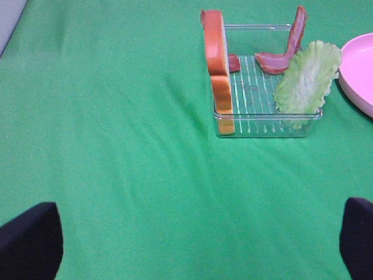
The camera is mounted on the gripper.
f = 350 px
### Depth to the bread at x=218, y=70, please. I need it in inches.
Maybe 14.7 inches.

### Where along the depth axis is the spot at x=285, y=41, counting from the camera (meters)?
0.552 meters or so.

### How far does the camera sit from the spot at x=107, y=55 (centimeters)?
The depth is 56.5 centimeters.

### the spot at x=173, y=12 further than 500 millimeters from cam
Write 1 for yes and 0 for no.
1

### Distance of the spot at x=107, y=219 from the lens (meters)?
I'd estimate 0.389 meters.

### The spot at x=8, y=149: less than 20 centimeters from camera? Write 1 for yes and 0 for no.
0

